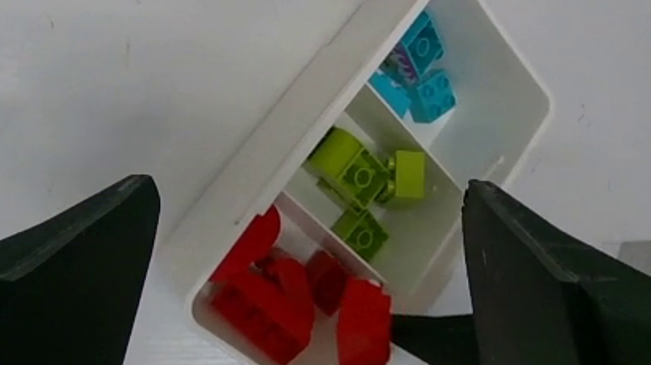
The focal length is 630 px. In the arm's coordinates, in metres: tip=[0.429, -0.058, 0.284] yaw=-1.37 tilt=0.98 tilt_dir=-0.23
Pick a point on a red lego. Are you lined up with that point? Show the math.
Red lego: pixel (363, 325)
Where the gripper would land, going straight down: (83, 141)
Error right in the picture ≈ 0.114 m
Error up in the picture ≈ -0.093 m
Picture right, in the arm's axes = (cos(yaw), sin(yaw)) = (cos(-1.37), sin(-1.37)) = (0.199, -0.980)
Picture up, in the arm's axes = (-sin(yaw), cos(yaw)) = (0.980, 0.199)
Move = error right × picture right + error up × picture up = 0.114 × (0.199, -0.980) + (-0.093) × (0.980, 0.199) = (-0.068, -0.130) m
Goal = tip + move = (0.429, -0.058) + (-0.068, -0.130) = (0.361, -0.188) m
Length of the move = √((-0.068)² + (-0.130)²) = 0.147 m
Lined up (within 0.02 m)? 0.147 ≥ 0.02, so no
